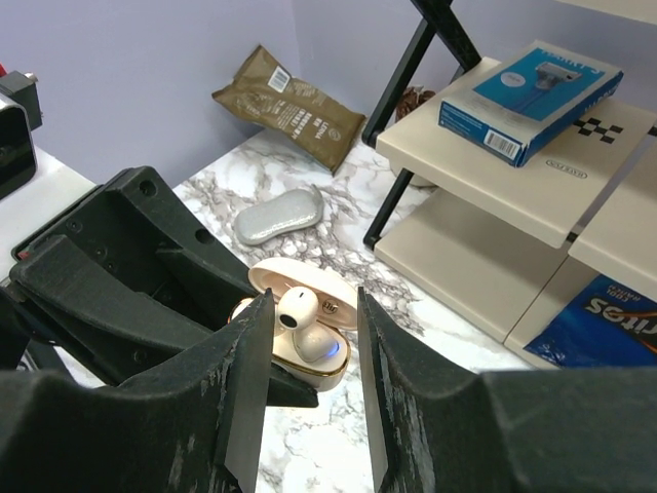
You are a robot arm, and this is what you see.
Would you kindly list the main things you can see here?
Gripper, earbud, open earbud case, grey oval case, brown packet, shelf, blue and white box, blue snack bag
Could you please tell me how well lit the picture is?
The scene is brightly lit, and most objects can be seen clearly.
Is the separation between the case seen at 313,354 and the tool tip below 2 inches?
yep
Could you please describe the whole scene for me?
Dark gripper fingers reach in over a white and grey marbled surface, where a small pale case with a gold-coloured rim sits open with an earbud held near it. A grey oval case and a brown packet lie further back against a pale wall. On the right, a cream shelf with black supports holds a blue and white box, with a blue snack bag on the level below.
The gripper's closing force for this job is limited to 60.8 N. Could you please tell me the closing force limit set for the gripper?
The gripper's closing force is limited to 60.8 N.
